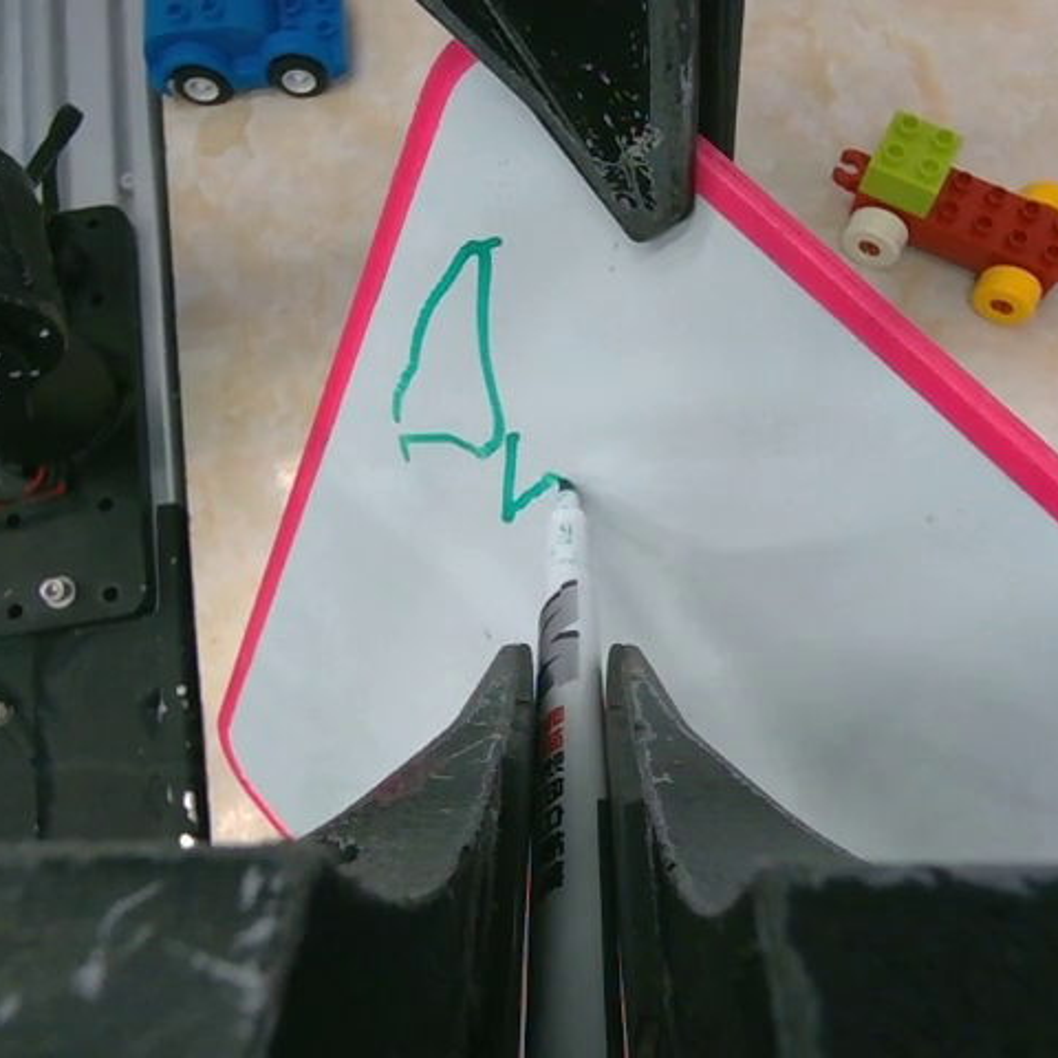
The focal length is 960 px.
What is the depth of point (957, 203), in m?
0.415
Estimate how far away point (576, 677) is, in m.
0.130
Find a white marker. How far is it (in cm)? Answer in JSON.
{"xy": [574, 953], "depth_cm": 9.9}
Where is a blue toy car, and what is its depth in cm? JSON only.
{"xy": [223, 45], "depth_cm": 44.6}
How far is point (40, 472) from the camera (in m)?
0.406
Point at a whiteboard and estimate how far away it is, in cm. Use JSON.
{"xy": [944, 655], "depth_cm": 15.1}
